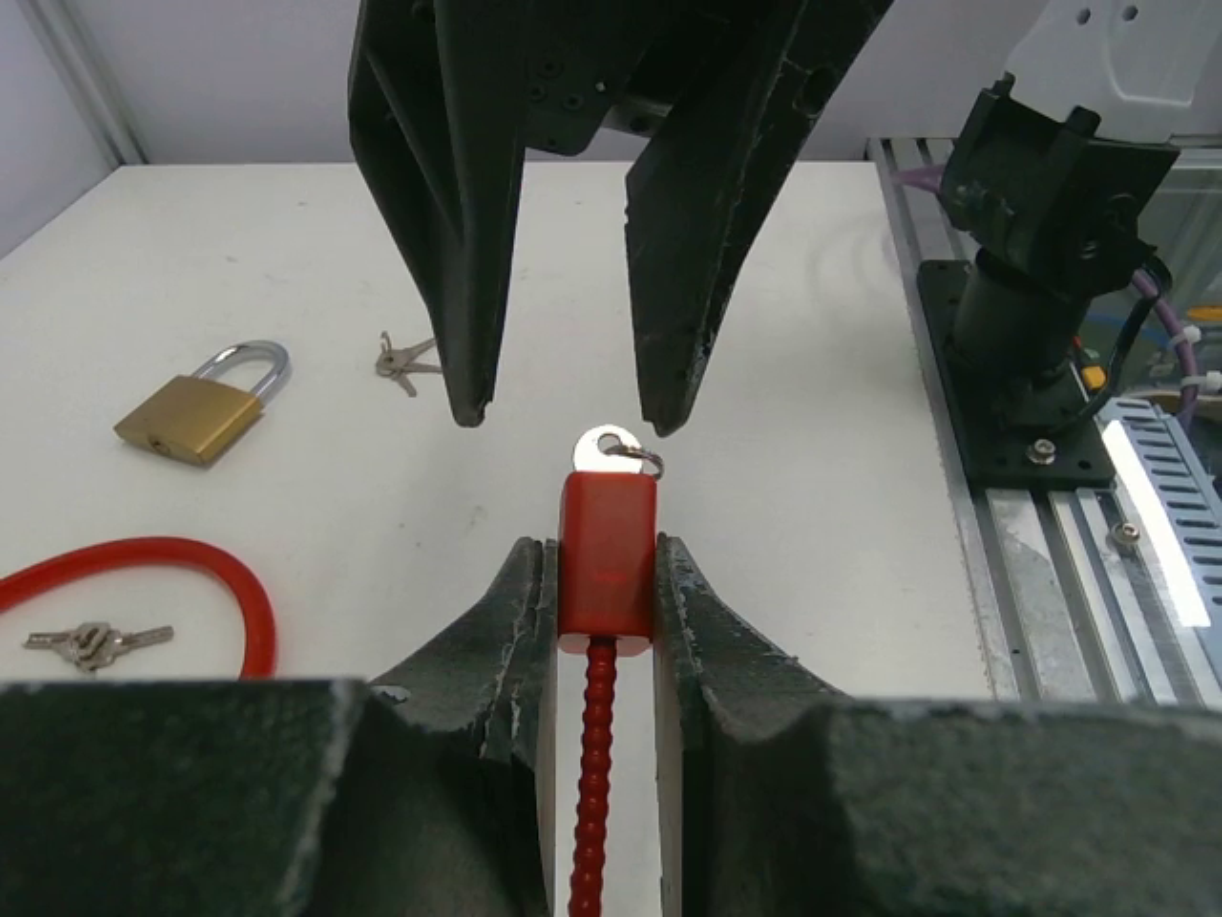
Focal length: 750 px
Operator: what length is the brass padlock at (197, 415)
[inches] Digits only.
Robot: 4.0
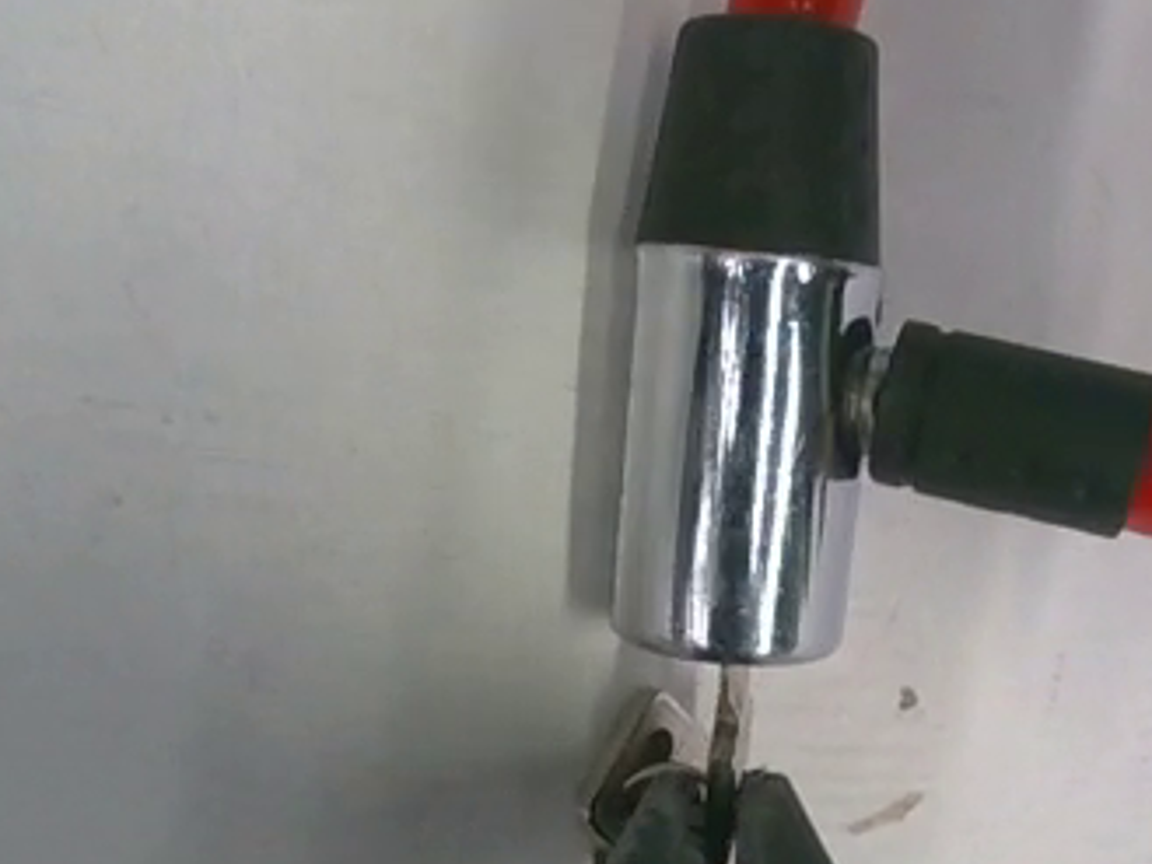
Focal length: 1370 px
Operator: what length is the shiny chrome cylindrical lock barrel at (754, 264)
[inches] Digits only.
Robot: 2.3
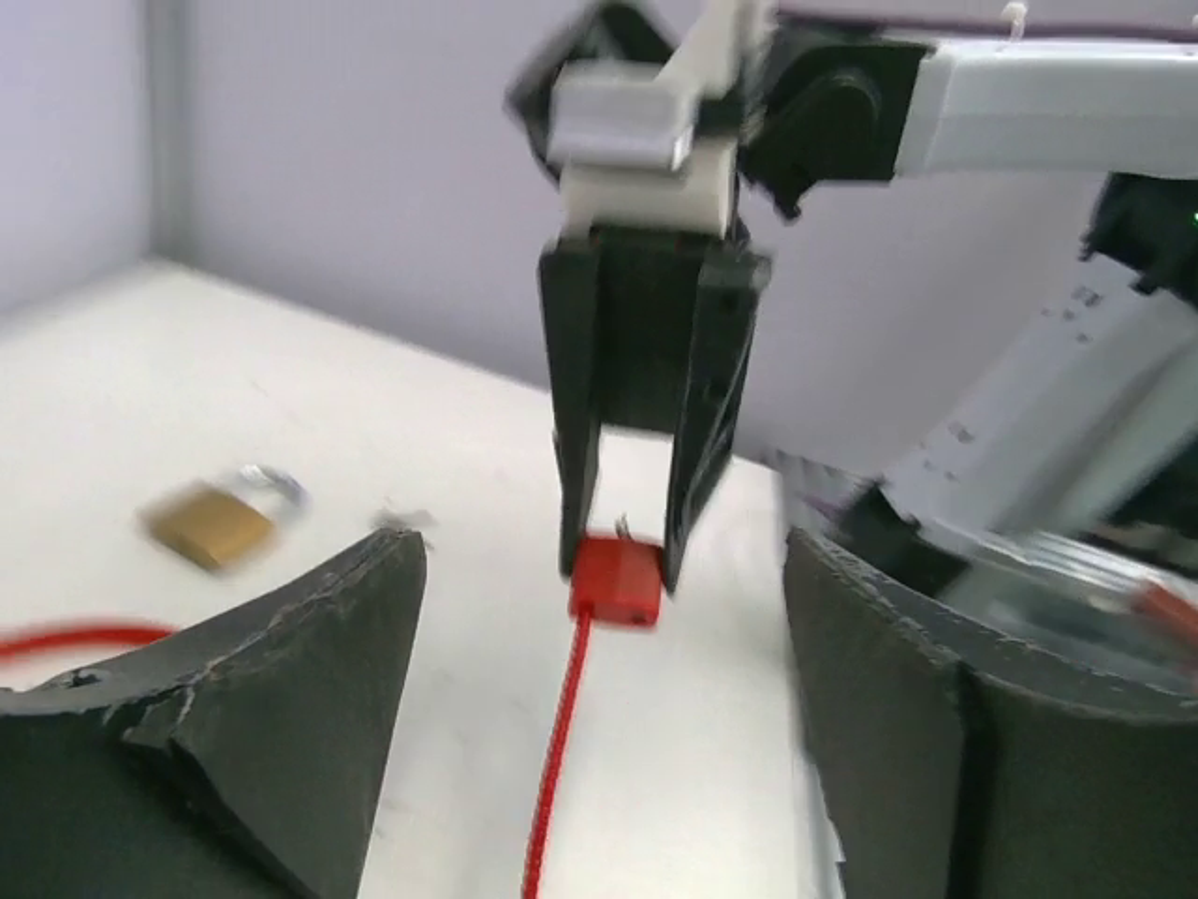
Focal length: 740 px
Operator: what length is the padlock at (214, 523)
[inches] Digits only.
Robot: 4.0
